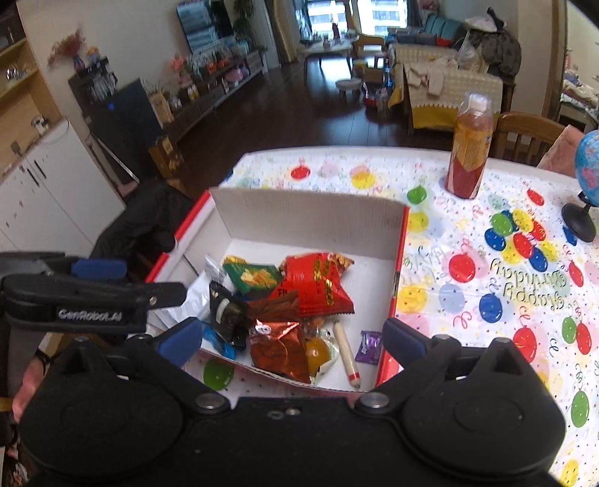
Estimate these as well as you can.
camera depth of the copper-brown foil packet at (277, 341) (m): 0.265
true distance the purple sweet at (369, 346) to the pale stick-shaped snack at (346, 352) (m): 0.029
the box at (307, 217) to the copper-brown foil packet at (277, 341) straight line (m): 0.175
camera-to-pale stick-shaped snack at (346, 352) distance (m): 0.305
